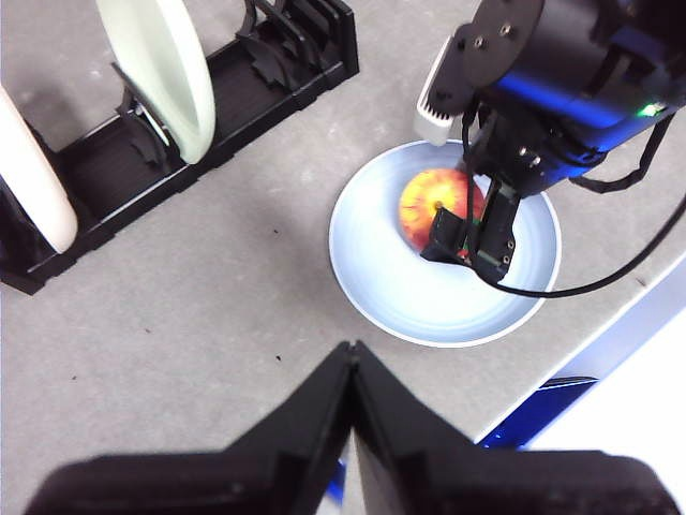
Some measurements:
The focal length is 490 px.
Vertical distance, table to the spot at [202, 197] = 0.000m
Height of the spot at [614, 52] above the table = 0.250m
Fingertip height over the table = 0.293m
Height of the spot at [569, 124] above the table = 0.205m
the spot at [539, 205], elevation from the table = 0.019m
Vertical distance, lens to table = 0.418m
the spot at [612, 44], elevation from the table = 0.252m
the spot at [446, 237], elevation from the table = 0.066m
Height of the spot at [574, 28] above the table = 0.256m
